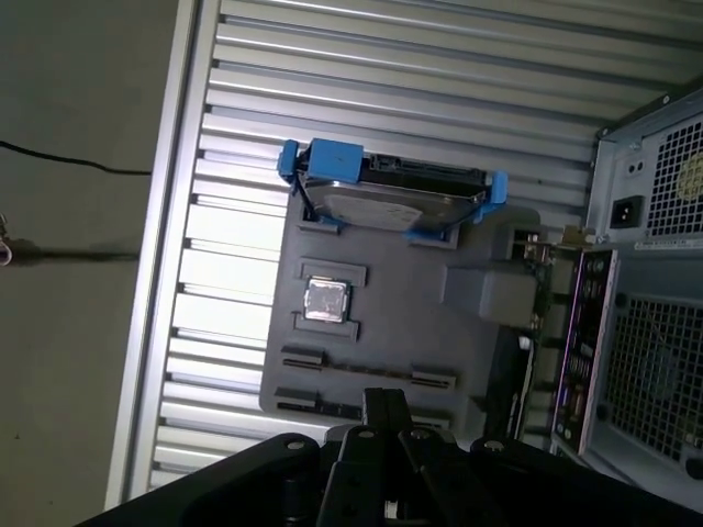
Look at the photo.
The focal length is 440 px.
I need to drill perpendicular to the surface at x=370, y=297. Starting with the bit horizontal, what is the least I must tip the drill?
around 89°
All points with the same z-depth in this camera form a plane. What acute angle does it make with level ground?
around 0°
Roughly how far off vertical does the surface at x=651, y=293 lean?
around 1°
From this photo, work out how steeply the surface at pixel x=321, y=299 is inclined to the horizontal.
around 1°
